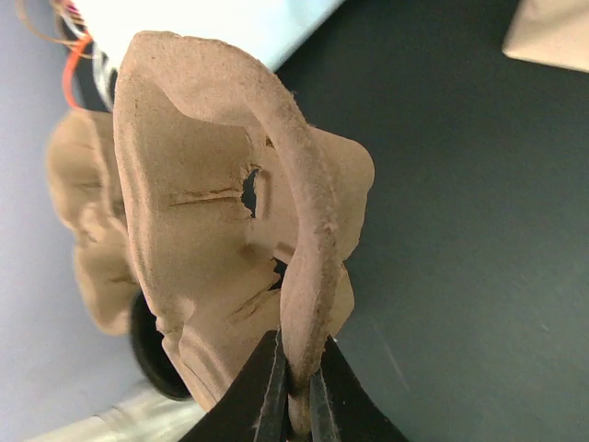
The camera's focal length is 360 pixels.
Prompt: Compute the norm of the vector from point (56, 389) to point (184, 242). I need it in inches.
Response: 16

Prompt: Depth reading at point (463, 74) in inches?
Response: 9

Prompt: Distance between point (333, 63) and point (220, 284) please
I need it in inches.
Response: 9

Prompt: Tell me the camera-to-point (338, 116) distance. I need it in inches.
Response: 11

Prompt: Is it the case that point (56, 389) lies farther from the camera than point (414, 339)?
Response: Yes

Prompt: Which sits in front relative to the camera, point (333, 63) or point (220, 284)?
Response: point (220, 284)

